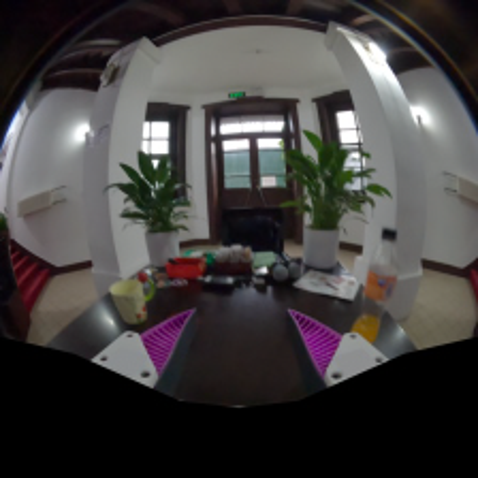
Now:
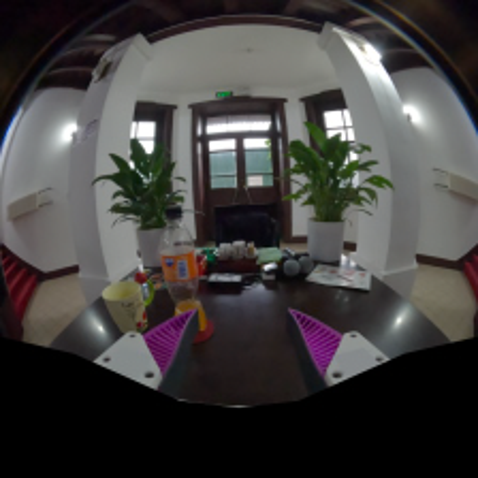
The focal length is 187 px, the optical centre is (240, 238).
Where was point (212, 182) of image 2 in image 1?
[226, 182]
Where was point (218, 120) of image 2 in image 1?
[232, 120]
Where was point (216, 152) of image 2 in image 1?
[230, 152]
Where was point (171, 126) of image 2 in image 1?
[187, 127]
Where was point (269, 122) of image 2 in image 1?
[282, 123]
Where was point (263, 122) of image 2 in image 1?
[276, 123]
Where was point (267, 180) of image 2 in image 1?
[280, 180]
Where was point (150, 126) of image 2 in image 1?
[164, 127]
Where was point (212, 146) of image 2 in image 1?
[226, 146]
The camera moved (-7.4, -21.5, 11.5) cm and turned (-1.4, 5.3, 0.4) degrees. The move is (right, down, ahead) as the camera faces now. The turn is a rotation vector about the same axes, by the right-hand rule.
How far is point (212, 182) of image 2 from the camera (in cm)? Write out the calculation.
In image 1: (226, 182)
Lens distortion: small
Without the rotation = (226, 182) rotated by (1.4, -5.3, -0.4) degrees = (208, 176)
Shift in y = 176 - 182 = -6 px, too small to triangulate
Depth ≈ 428.0 cm
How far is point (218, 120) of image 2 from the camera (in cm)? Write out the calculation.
In image 1: (232, 120)
Lens distortion: too large to triangulate
Depth ≈ 377.9 cm
